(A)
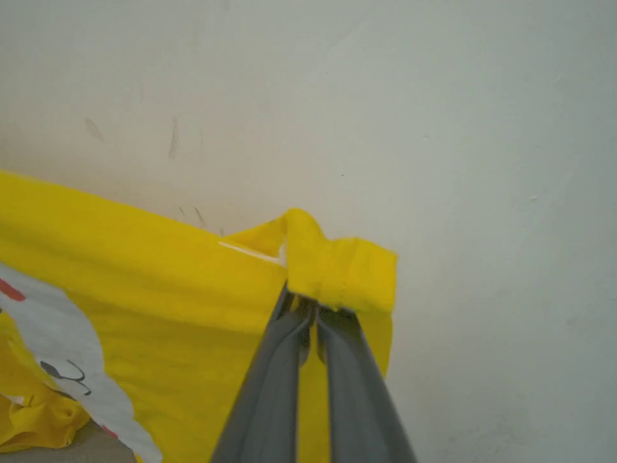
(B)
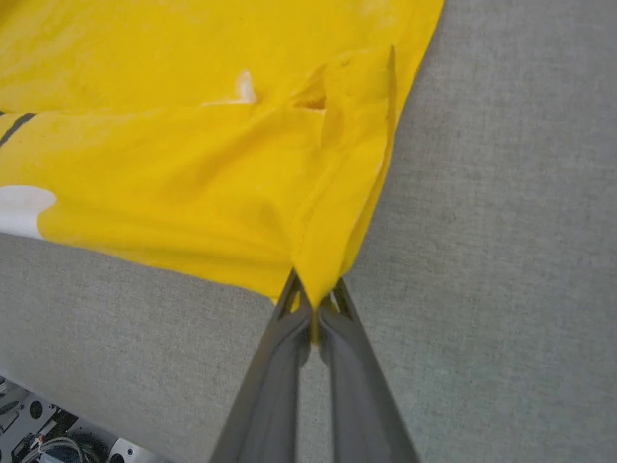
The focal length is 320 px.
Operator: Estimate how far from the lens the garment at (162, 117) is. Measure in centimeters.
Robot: 17.9 cm.
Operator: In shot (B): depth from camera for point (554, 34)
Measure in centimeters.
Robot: 15.2 cm.
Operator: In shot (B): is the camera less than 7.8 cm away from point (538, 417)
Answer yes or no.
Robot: No.
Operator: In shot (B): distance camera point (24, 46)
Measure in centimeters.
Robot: 22.0 cm.
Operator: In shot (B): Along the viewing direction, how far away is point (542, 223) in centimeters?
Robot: 13.3 cm.
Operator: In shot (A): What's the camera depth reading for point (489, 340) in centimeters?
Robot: 22.8 cm.
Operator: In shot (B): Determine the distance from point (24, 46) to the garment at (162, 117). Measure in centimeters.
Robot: 13.5 cm.
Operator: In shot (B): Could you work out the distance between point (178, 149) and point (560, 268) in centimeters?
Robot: 18.9 cm.
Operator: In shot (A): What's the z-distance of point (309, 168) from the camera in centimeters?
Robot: 22.3 cm.
